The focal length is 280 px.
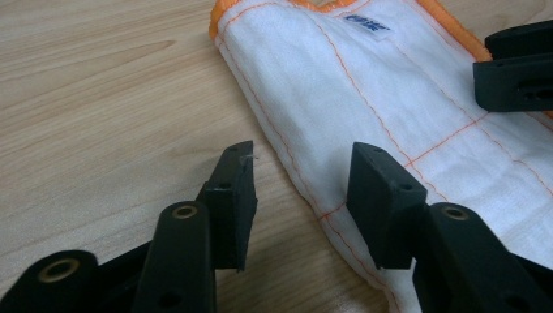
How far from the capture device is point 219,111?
0.411 ft

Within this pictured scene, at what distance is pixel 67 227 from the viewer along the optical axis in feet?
0.318

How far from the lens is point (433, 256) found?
0.062 meters

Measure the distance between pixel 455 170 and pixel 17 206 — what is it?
15.6cm

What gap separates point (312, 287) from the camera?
0.098m

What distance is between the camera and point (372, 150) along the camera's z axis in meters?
0.086

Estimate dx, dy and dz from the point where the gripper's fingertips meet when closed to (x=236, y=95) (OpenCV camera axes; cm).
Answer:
(-2.8, -3.5, 1.7)

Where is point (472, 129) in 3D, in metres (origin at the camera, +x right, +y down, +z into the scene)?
(0.081, -0.011, 0.117)

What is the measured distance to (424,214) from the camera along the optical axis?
0.068m

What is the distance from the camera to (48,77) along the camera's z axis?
4.81 inches

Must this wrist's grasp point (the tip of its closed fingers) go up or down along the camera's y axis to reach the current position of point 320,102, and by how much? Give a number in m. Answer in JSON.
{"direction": "up", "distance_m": 0.027}

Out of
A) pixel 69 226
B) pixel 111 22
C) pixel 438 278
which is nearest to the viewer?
pixel 438 278

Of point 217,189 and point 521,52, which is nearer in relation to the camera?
point 217,189

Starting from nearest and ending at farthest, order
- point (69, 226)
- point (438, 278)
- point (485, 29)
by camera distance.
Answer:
point (438, 278) → point (69, 226) → point (485, 29)

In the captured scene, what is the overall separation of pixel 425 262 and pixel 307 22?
3.68 inches

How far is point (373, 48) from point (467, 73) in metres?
0.055

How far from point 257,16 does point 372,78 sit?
0.052m

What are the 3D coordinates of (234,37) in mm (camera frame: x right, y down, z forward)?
(-16, -46, 109)

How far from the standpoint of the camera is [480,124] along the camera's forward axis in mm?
122

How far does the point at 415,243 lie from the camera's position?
70 millimetres

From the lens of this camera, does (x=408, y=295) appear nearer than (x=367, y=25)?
Yes

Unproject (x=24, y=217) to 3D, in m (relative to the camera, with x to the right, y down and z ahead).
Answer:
(-0.087, 0.021, 0.097)

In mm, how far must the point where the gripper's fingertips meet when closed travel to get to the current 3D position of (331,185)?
21

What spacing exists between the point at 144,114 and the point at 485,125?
151 mm

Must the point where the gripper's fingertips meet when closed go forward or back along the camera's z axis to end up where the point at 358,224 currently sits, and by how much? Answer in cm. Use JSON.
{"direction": "back", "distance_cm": 2.9}

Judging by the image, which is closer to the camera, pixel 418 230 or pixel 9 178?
pixel 418 230

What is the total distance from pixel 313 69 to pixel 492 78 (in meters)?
0.087
